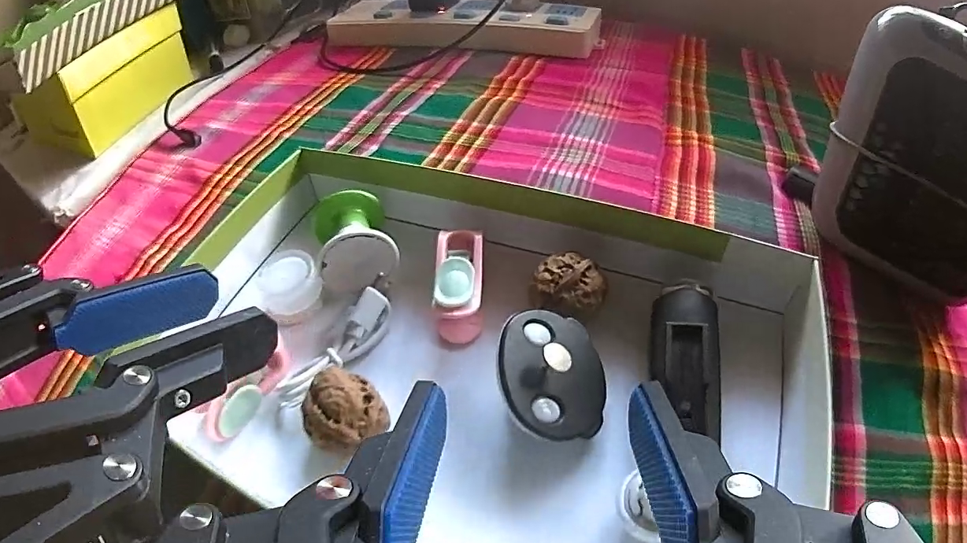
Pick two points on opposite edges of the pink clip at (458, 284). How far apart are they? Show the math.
Actual size ~ 4.5 cm
Edge pixels: (457, 343), (459, 230)
Size in the image = sqrt((459 - 457)**2 + (343 - 230)**2) = 113 px
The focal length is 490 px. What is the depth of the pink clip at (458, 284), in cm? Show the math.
Depth = focal length * actual size / size in the image = 490 * 4.5 / 113 = 19.5 cm
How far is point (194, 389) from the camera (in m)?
0.092
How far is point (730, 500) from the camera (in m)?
0.074
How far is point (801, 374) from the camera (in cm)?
15.2
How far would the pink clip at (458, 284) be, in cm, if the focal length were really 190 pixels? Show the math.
Depth = focal length * actual size / size in the image = 190 * 4.5 / 113 = 7.6 cm
